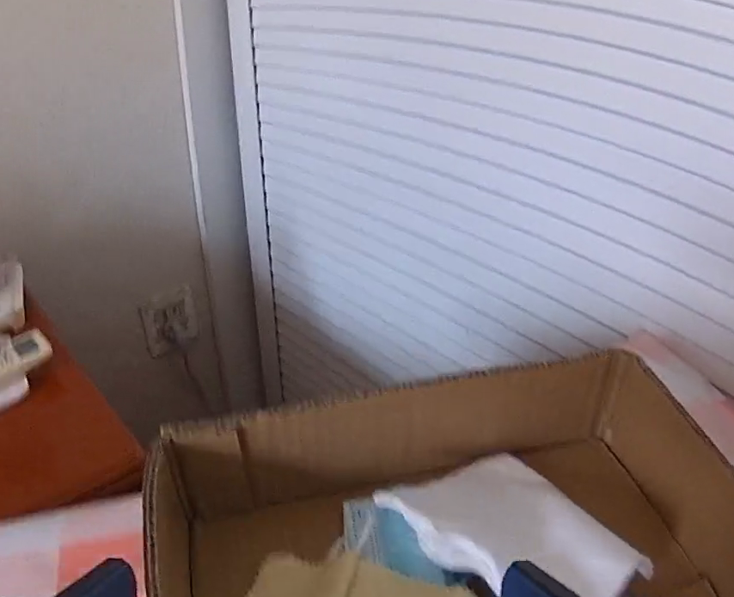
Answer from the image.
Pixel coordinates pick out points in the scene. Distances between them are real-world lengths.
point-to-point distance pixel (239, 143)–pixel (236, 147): 0.007 m.
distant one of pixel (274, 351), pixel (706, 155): Pixel (274, 351).
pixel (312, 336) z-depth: 0.904 m.
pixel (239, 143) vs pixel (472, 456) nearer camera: Pixel (472, 456).
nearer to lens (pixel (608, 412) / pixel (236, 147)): Pixel (608, 412).
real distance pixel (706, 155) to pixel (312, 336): 0.617 m.
